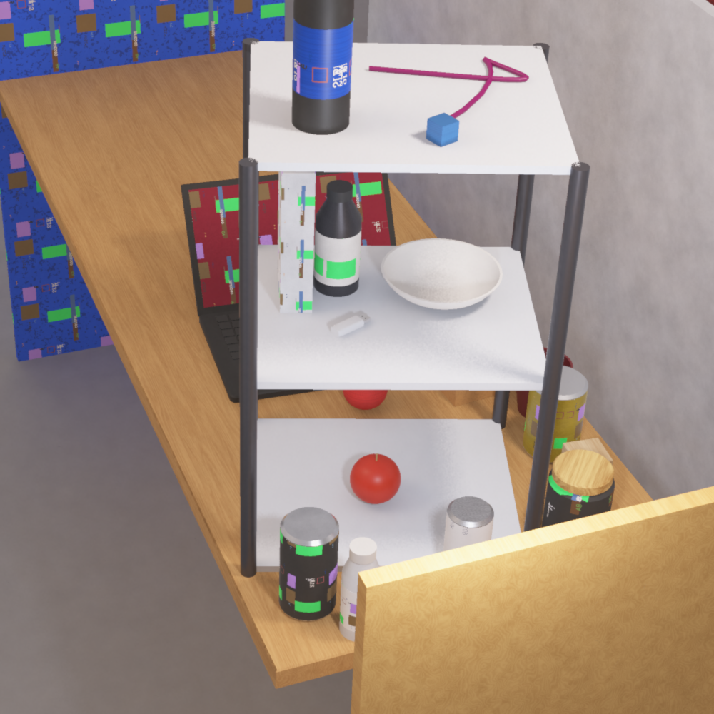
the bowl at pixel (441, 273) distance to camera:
194 centimetres
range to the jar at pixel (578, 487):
190 centimetres
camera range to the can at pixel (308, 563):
179 centimetres
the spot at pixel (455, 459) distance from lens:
208 centimetres
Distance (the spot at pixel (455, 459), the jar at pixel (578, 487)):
23 centimetres
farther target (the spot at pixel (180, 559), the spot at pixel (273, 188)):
the spot at pixel (180, 559)
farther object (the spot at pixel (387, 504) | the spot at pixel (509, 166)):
the spot at pixel (387, 504)
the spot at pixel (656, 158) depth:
226 centimetres
